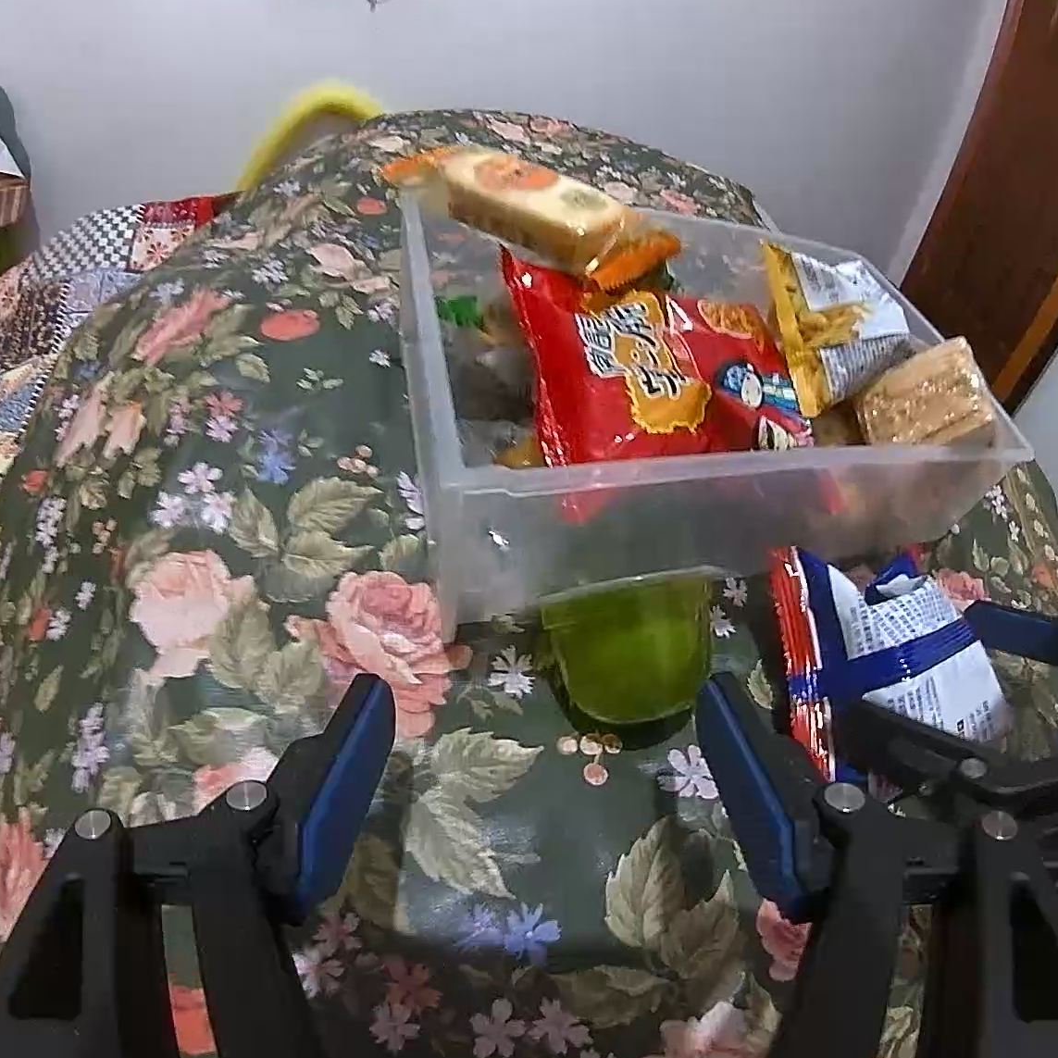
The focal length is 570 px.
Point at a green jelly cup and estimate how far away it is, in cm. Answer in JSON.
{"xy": [631, 647], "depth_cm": 14.9}
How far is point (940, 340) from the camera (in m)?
0.225
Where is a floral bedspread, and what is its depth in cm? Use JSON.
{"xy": [549, 948], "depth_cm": 11.7}
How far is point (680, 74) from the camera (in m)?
1.175
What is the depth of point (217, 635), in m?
0.153
